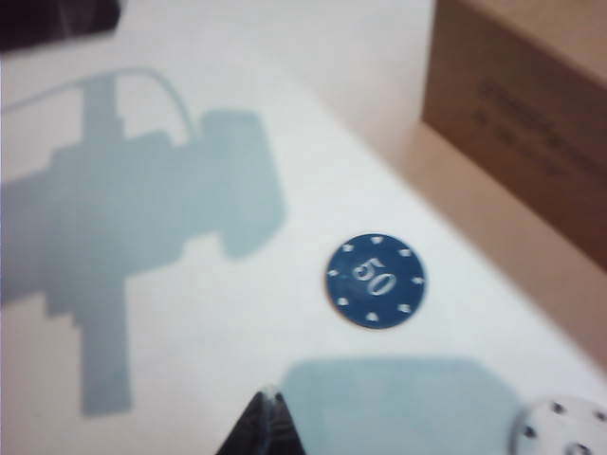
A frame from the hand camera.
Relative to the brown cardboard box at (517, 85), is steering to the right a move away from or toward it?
toward
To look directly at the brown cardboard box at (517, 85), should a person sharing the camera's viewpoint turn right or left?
right
